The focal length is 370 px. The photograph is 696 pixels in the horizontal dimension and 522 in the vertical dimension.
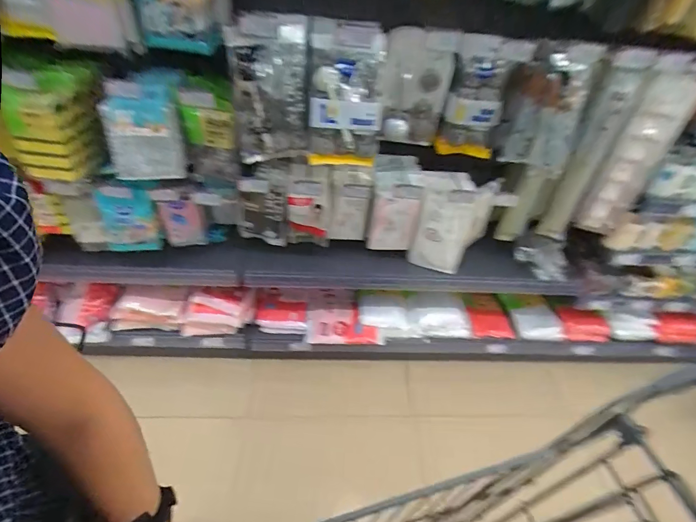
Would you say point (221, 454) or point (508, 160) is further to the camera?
point (221, 454)

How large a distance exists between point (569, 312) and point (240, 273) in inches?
47.52

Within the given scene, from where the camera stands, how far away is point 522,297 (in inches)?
57.02

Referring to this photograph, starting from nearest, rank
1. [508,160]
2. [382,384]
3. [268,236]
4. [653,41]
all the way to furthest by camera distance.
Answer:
[653,41]
[508,160]
[268,236]
[382,384]

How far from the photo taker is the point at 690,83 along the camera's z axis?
0.86 meters

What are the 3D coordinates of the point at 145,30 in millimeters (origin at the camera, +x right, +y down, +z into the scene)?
(-440, -501, 813)

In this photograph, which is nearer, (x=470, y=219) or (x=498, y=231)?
(x=470, y=219)

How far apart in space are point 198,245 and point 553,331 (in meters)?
1.34

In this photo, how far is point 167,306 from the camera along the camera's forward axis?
1281 mm

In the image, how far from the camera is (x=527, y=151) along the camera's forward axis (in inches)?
40.30

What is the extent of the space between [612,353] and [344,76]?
1.45 metres

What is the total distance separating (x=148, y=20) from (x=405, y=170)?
2.509 ft

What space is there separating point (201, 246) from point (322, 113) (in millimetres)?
599

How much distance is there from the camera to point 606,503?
47.0 centimetres

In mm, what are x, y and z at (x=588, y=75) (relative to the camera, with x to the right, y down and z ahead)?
(575, -442, 891)

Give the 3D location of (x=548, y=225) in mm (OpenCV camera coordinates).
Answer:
(666, -119, 1239)

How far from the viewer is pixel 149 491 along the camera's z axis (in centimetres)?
34.4

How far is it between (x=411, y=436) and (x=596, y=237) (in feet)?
2.99

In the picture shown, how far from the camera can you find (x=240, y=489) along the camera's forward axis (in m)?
1.19

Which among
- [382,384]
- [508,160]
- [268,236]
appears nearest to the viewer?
[508,160]

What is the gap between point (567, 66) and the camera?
34.06 inches

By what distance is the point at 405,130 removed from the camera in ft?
3.47

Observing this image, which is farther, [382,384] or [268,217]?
[382,384]
